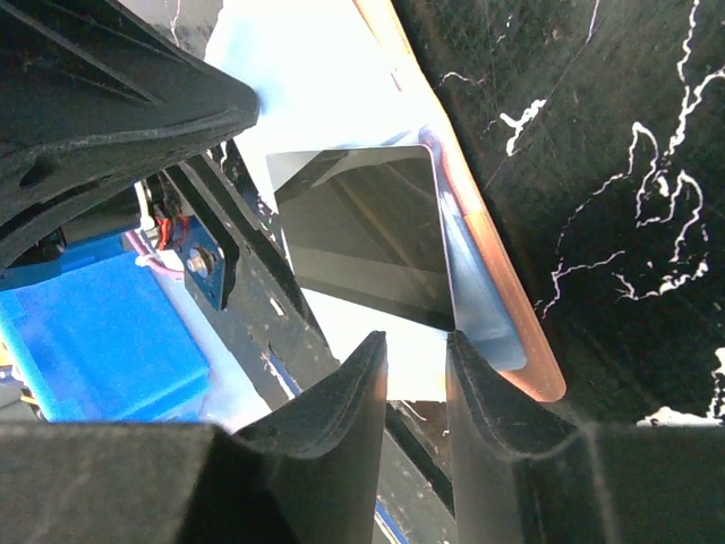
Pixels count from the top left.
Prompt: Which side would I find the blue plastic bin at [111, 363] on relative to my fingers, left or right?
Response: left

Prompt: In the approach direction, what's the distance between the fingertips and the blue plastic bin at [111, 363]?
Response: 4.5 inches

